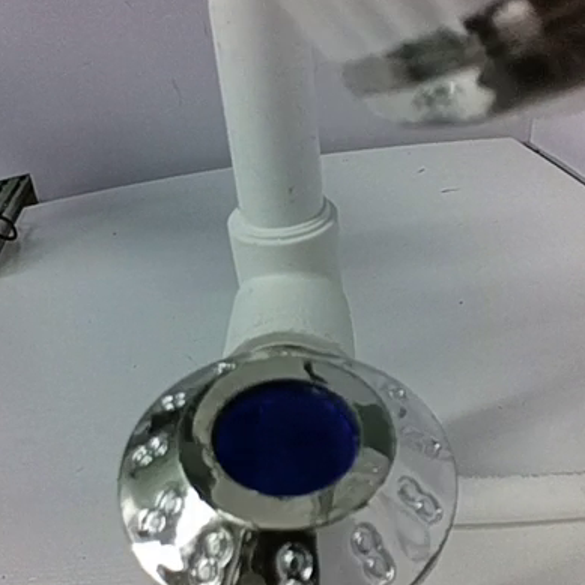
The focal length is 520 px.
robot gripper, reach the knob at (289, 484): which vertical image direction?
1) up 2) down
1
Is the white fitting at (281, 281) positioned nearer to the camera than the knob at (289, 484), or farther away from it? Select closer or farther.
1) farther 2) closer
1
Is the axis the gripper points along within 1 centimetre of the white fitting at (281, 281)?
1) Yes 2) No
2
